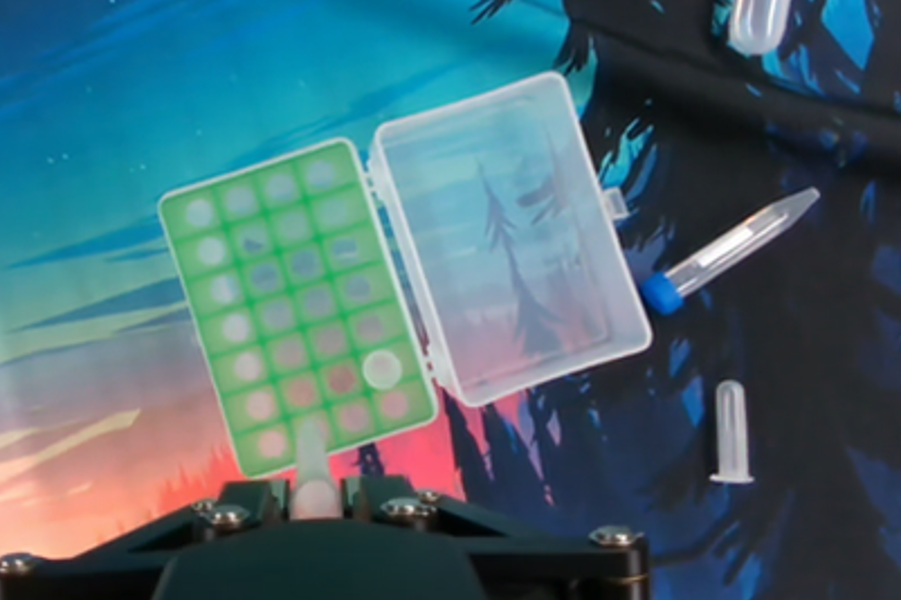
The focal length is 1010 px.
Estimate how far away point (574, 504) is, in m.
0.547
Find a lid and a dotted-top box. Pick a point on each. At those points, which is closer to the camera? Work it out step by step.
Lid: at (484, 178), depth ≈ 55.3 cm
Dotted-top box: at (275, 232), depth ≈ 42.2 cm
Comparison: 42.2 < 55.3
Closer to the camera: dotted-top box
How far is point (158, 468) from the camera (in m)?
0.553
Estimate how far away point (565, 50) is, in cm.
54.2
